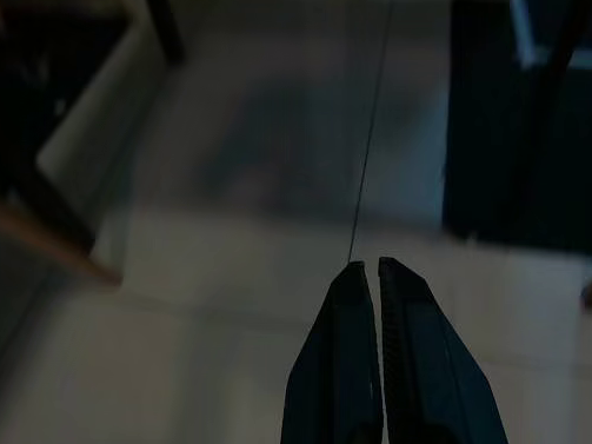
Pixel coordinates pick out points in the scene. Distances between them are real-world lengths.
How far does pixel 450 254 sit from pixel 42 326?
0.73 m

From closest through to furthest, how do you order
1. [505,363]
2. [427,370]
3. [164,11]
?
1. [427,370]
2. [505,363]
3. [164,11]

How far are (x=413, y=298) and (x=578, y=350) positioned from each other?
814 mm

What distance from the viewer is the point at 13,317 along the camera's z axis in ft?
2.86

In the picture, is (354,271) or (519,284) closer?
(354,271)

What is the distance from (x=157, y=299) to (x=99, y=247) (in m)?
0.17

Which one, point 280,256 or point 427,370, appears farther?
point 280,256

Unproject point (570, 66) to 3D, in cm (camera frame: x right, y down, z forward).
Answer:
(65.8, -37.3, 109.9)

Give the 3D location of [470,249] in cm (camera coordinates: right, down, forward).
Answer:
(32.2, 5.0, 86.4)

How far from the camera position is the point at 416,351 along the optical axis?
75 mm

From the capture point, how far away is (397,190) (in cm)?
95.1

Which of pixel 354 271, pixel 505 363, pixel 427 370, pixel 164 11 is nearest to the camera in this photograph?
pixel 427 370

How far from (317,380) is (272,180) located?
923mm

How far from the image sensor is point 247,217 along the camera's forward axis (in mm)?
939

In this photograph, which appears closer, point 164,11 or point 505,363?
point 505,363

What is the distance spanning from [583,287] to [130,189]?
0.88m

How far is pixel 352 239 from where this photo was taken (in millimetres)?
894

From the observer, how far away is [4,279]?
0.91 metres

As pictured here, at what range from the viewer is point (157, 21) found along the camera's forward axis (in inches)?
44.85

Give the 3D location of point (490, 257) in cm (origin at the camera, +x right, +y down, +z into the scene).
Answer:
(35.4, 6.4, 85.2)

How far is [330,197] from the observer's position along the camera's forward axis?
955 millimetres

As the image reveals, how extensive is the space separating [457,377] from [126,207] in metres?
0.97

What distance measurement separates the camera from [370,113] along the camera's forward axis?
108.5cm
